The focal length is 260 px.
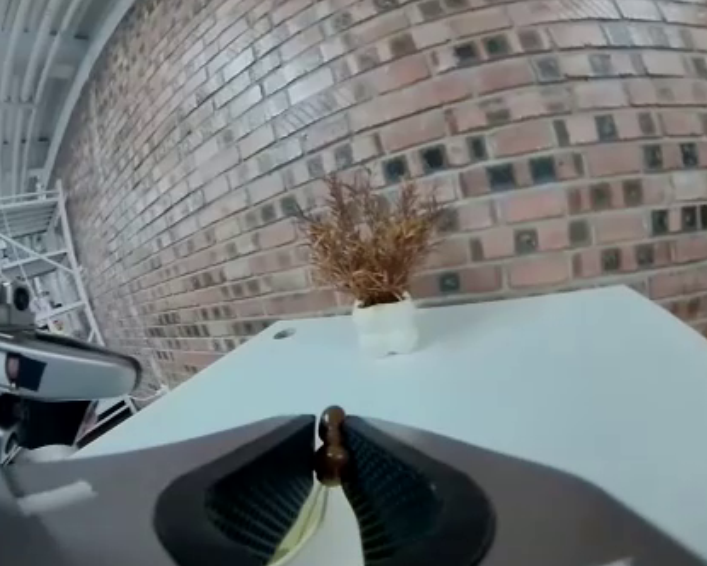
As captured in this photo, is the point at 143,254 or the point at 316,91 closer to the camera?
the point at 316,91

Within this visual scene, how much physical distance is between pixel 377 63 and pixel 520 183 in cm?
35.5

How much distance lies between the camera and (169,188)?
73.1cm

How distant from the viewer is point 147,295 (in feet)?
3.152

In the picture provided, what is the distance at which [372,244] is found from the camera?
0.326 meters

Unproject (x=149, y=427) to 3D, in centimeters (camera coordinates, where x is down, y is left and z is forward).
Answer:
(21.4, 30.2, 28.2)

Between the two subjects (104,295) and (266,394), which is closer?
(266,394)

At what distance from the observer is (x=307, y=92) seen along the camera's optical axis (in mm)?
493

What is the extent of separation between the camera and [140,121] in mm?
716

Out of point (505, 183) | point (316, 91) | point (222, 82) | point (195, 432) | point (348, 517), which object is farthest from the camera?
point (222, 82)

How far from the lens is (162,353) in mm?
1044

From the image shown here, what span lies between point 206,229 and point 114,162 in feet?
2.510

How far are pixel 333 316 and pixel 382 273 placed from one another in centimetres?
31.8

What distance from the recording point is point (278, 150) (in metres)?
0.556

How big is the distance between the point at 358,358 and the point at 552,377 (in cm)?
26.1

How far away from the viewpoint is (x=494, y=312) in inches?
16.76

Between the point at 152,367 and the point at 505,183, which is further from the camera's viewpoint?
the point at 152,367

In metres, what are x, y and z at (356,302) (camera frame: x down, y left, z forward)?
(0.030, -0.005, 0.388)

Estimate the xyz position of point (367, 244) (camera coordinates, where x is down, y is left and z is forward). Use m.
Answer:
(-0.049, -0.018, 0.327)

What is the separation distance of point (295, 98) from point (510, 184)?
482mm

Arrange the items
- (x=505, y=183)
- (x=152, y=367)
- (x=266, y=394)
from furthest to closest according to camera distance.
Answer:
(x=152, y=367) > (x=505, y=183) > (x=266, y=394)

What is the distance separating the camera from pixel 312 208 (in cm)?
56.5

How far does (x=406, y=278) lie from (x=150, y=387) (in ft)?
5.763
